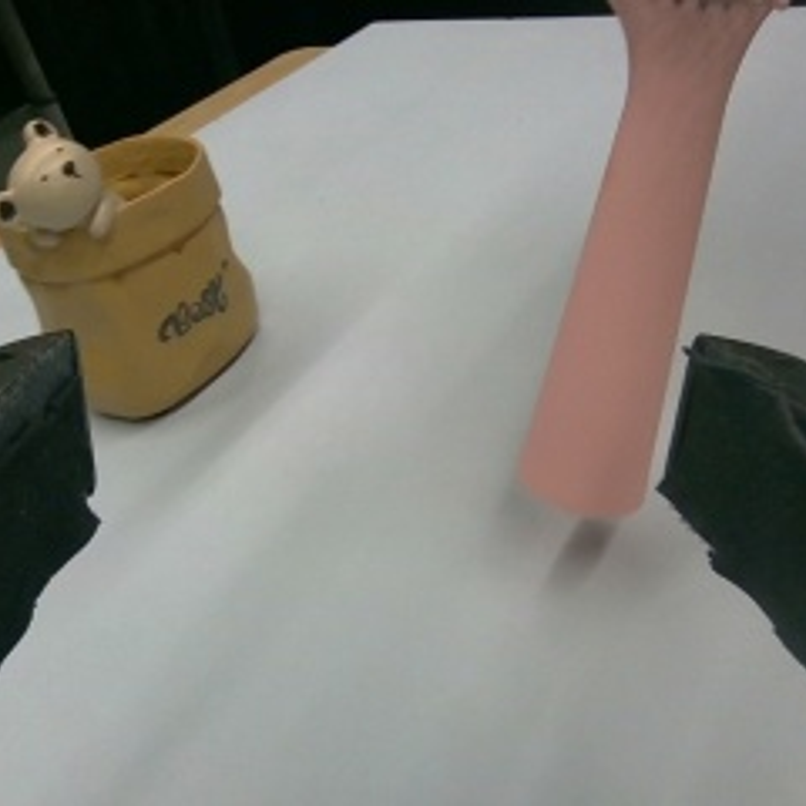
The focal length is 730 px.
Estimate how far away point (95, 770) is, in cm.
17.6
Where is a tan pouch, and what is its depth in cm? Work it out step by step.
Location: (149, 290)
Opposite edges: (42, 325), (225, 233)
Span in the image = √((225 − 42)² + (325 − 233)²) = 205 px
Physical span ≈ 7.3 cm
Distance from the camera = focal length × physical span ÷ span in the image = 730 × 7.3 ÷ 205 = 26.0 cm
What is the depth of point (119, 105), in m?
1.74
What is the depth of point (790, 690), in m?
0.16
